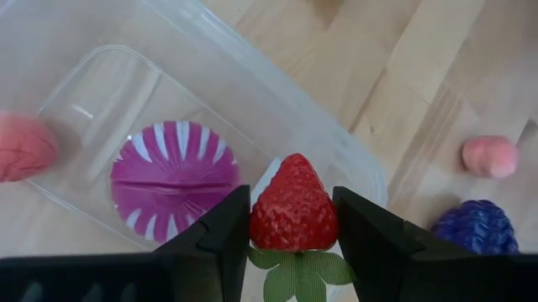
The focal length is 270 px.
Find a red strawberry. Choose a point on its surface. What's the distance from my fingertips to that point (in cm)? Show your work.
Where the fingertips would meet: at (296, 201), depth ≈ 11.0 cm
Red strawberry: at (294, 222), depth ≈ 8.5 cm
Forward = object depth − fingertip depth = 8.5 − 11.0 = -2.5 cm
Right of the fingertips ≈ -0.3 cm
Down from the fingertips ≈ 0.3 cm
Distance = √(forward² + right² + down²) = √((-2.5)² + (-0.3)² + 0.3²) = 2.5 cm
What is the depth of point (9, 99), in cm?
12.7
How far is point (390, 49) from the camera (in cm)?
18.7
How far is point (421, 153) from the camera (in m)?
0.197
